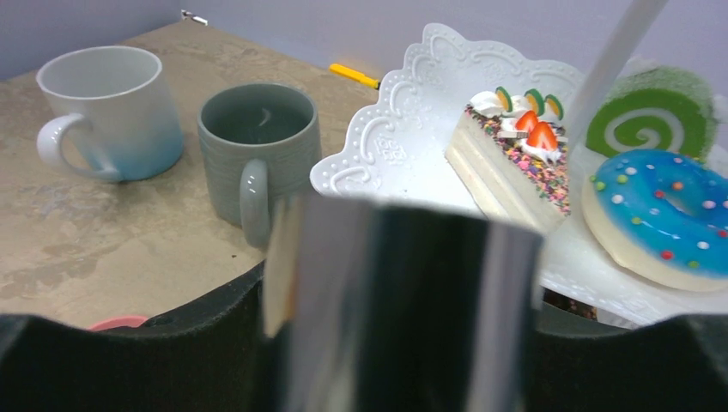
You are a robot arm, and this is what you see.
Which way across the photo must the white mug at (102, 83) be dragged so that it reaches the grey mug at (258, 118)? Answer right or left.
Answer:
right
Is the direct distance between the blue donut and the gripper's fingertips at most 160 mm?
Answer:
yes
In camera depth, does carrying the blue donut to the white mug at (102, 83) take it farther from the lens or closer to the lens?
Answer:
farther
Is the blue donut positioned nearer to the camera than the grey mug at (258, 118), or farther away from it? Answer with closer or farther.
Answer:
closer
